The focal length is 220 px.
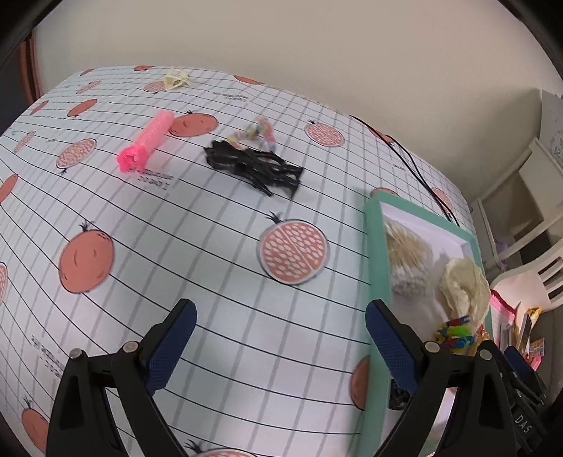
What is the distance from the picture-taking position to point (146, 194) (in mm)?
187

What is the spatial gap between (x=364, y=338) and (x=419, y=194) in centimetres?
27.1

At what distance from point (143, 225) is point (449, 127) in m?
0.59

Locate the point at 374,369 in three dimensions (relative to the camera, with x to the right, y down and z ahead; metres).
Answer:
(0.079, 0.118, 0.145)

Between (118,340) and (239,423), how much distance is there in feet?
0.36

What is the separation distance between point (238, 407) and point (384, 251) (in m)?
0.18

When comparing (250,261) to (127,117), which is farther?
(127,117)

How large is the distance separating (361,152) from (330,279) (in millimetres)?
232

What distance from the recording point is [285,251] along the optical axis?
0.20 m

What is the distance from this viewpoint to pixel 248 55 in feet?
1.21

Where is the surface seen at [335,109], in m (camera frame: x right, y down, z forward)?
(0.108, -0.241, 0.384)

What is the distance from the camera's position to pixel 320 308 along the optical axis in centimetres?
17.5

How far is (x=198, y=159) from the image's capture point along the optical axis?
0.23m

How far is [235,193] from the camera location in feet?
0.70

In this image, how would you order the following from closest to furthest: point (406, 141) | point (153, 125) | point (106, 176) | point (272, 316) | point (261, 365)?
1. point (261, 365)
2. point (272, 316)
3. point (106, 176)
4. point (153, 125)
5. point (406, 141)

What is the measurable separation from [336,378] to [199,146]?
28.1 cm

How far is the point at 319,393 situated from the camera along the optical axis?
13.5cm

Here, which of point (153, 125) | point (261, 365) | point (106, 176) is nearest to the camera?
point (261, 365)

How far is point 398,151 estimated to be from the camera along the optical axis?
37.6cm

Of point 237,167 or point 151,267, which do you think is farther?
point 237,167

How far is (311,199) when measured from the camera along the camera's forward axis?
0.24 m

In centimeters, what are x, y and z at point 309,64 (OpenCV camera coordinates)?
(5.9, -34.7, 36.0)

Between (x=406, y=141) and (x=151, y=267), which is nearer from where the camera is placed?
(x=151, y=267)
